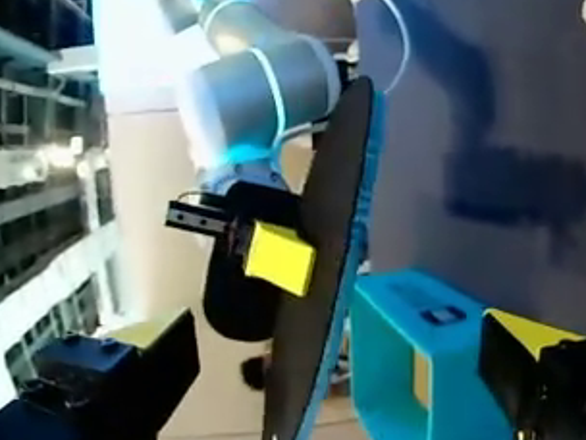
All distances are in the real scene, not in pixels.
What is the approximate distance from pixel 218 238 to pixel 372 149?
0.154 meters

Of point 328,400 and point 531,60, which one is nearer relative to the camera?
point 531,60

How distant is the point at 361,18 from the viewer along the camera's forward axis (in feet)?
3.120

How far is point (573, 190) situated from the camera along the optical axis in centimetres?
34.2

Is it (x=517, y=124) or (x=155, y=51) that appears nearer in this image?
(x=517, y=124)

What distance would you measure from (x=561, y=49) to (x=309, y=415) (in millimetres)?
404

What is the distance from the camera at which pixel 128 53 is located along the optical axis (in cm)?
178.3

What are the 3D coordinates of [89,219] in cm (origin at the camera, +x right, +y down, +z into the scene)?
(-331.4, 7.9, 607.3)

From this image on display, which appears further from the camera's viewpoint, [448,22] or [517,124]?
[448,22]

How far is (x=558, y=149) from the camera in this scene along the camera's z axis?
35.8 cm

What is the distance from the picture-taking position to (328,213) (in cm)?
15.9

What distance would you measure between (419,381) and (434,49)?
0.654m

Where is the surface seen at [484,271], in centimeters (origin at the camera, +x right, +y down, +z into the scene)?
(26.7, 7.9, 52.9)

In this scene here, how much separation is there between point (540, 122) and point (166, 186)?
2260 millimetres

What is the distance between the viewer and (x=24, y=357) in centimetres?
442.5

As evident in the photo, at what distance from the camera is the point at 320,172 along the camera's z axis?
0.610 feet

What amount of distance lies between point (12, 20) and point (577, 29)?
236.09 inches

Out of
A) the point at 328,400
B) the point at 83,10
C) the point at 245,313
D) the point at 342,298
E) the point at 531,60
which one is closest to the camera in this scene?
the point at 342,298

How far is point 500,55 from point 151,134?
2.162 metres

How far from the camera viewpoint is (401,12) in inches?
27.90

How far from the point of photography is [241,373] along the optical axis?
8.240 feet

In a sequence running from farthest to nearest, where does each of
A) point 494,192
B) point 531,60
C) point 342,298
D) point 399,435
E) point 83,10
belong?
1. point 83,10
2. point 399,435
3. point 494,192
4. point 531,60
5. point 342,298

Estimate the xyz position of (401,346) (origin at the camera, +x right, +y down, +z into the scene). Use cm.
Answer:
(21.8, 26.8, 80.1)
